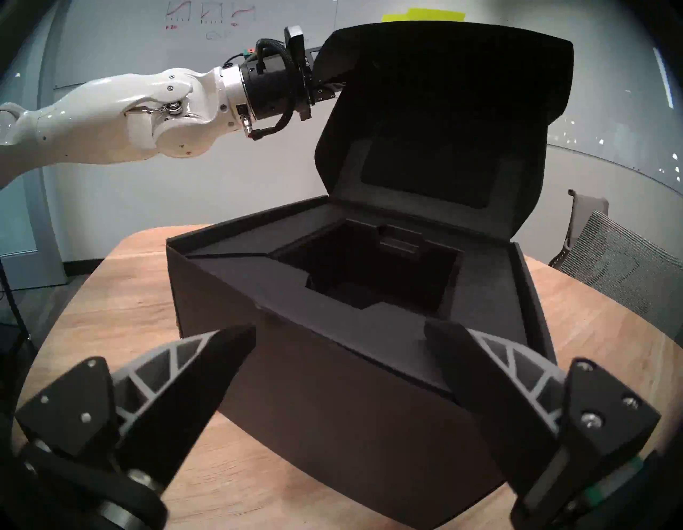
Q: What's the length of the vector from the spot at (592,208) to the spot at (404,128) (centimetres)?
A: 154.7cm
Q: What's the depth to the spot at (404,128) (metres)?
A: 0.338m
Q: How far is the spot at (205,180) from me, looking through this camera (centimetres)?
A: 162.0cm
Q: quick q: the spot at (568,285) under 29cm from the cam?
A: No
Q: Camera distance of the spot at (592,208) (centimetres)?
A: 117.1cm
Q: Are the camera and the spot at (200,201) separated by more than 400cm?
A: No
